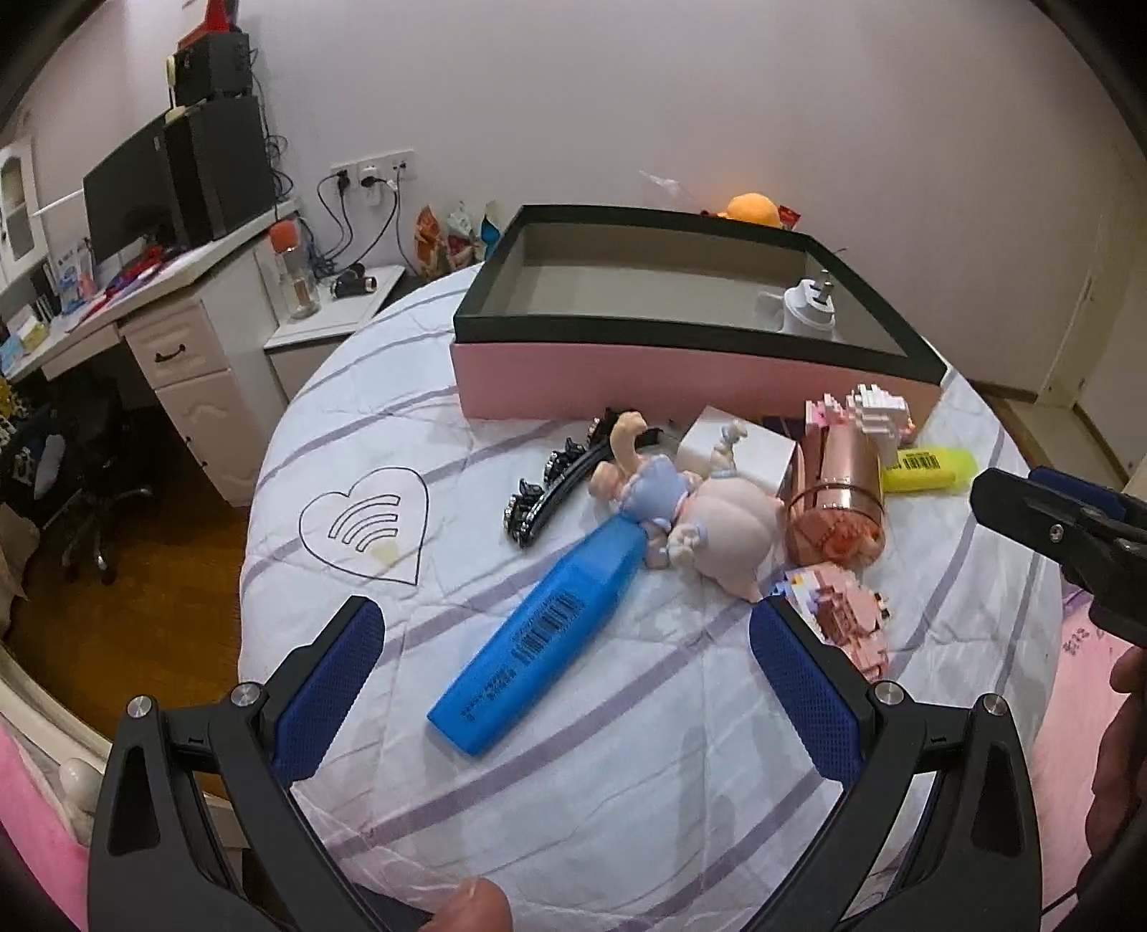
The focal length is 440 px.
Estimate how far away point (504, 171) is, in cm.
97.6
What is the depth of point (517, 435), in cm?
22.2
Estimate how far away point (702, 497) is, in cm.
15.9
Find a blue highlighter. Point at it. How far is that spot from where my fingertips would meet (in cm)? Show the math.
Where the fingertips would meet: pixel (562, 587), depth ≈ 13.1 cm
Blue highlighter: pixel (579, 593), depth ≈ 14.7 cm
Ahead = object depth − fingertip depth = 14.7 − 13.1 = 1.6 cm
Right of the fingertips ≈ 0.6 cm
Down from the fingertips ≈ 0.7 cm
Distance = √(ahead² + right² + down²) = √(1.6² + 0.6² + 0.7²) = 1.8 cm
